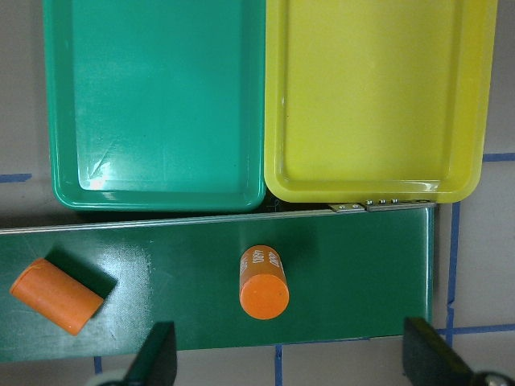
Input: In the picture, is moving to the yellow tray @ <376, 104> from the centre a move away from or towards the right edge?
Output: Towards
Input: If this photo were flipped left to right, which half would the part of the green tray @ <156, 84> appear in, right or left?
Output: Right
